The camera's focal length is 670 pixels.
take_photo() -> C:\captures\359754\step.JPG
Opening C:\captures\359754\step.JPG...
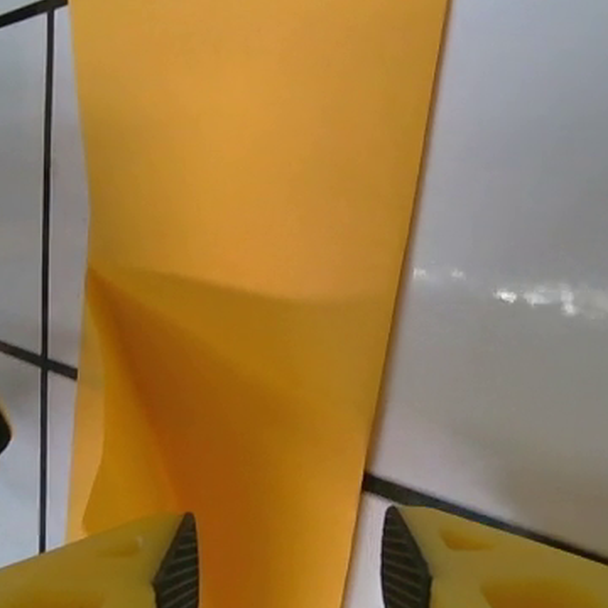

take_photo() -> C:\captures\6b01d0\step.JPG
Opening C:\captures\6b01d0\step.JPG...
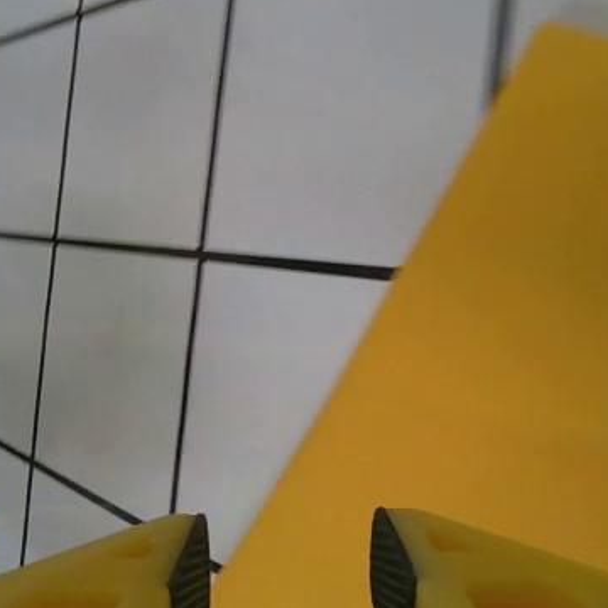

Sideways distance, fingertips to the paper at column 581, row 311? It comes to 2.5 in right.
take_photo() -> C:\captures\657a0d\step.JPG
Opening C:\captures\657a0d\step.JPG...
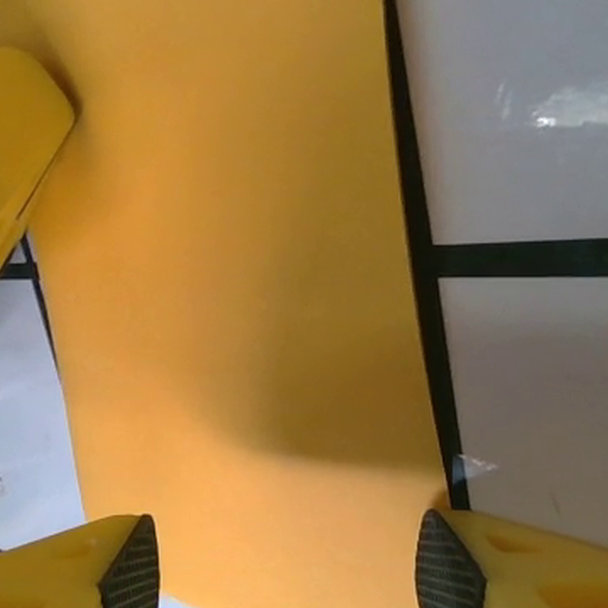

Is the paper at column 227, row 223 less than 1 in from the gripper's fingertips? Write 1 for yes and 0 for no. 0
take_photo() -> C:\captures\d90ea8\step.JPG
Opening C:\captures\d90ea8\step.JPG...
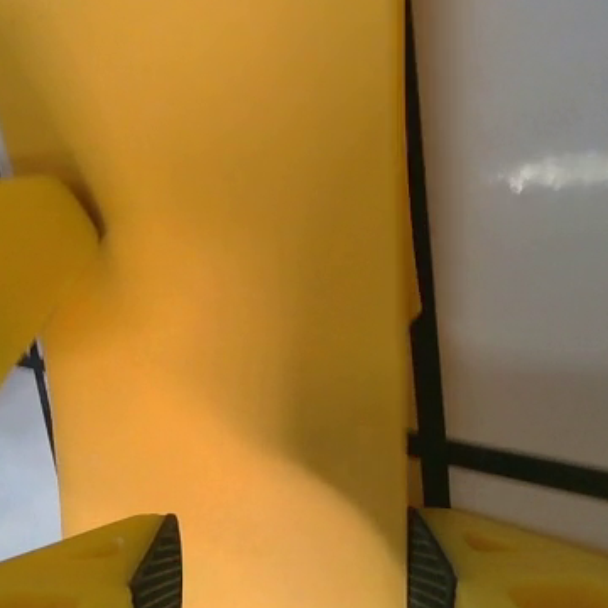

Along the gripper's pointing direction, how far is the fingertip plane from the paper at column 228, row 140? Roughly 1.1 in ahead of the tips.
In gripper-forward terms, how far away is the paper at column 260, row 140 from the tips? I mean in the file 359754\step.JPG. Close to 2.4 in.
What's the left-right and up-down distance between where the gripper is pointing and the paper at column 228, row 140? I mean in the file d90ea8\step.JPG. Jog 0.4 in left and 2.0 in up.
